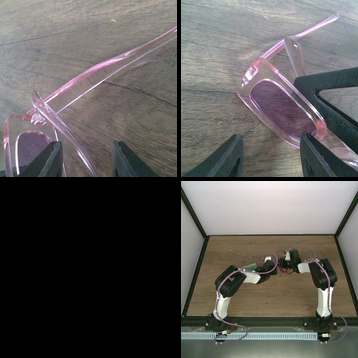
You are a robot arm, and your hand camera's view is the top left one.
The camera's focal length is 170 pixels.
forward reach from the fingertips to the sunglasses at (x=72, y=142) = 2 centimetres
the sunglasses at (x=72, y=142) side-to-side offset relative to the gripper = 1 centimetre to the left
